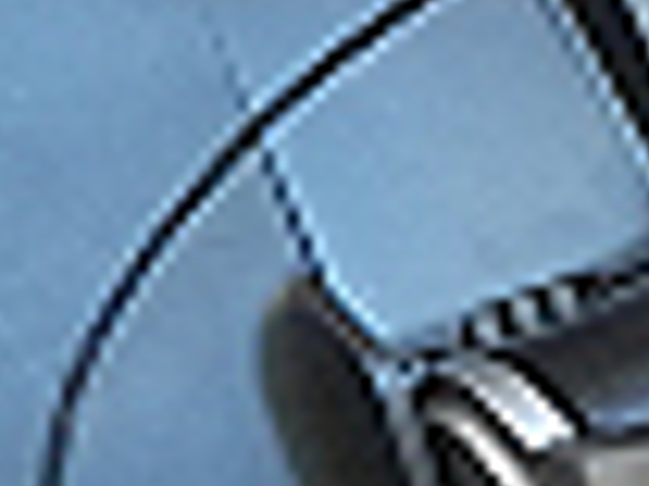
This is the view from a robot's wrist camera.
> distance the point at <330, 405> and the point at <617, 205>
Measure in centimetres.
roughly 18.0 cm
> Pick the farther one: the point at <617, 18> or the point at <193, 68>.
the point at <617, 18>
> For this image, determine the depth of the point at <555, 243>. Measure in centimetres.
roughly 50.5 cm
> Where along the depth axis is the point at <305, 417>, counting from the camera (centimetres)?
roughly 42.5 cm
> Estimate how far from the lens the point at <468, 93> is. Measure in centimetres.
roughly 51.3 cm
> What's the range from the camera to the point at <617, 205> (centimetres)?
roughly 51.8 cm
